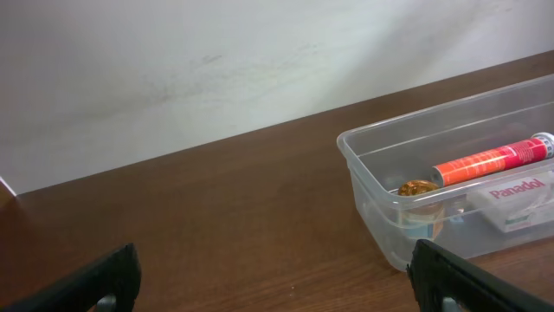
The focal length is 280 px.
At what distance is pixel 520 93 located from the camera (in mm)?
320

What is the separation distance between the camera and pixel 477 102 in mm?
318

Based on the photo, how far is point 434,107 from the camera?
317mm

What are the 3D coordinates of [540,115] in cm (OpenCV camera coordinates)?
(31.7, -5.0, 33.6)

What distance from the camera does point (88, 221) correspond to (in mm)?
464

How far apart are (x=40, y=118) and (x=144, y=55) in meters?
0.253

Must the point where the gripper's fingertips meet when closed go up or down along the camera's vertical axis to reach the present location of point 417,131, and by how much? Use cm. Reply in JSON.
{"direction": "up", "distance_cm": 6.4}

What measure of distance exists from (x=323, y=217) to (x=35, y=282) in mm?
384

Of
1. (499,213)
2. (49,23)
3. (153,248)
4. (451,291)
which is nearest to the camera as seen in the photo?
(451,291)

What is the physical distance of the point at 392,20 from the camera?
560 millimetres

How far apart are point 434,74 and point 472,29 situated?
110 mm

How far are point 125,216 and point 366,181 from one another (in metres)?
0.391

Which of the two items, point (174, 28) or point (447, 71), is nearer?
point (174, 28)

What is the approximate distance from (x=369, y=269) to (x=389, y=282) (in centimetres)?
2.1

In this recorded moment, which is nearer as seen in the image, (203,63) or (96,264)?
(96,264)

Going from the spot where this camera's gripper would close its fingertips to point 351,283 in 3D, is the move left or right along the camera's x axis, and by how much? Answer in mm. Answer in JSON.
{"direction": "right", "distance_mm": 71}

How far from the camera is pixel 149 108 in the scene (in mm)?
575

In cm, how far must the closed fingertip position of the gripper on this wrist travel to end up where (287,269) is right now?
21.9

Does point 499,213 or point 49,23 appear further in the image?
point 49,23

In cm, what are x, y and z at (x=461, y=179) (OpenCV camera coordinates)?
(21.7, 2.7, 32.8)

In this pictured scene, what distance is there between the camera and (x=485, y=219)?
237 millimetres

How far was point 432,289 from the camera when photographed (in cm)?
8.3

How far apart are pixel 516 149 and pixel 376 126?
0.573 ft

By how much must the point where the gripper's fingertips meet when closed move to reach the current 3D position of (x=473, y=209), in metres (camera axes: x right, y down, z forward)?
(0.161, 0.009, 0.132)

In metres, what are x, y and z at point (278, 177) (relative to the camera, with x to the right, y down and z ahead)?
(0.001, 0.032, 0.450)

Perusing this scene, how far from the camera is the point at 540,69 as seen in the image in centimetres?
56.3

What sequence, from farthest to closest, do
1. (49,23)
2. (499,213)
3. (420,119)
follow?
(49,23) → (420,119) → (499,213)
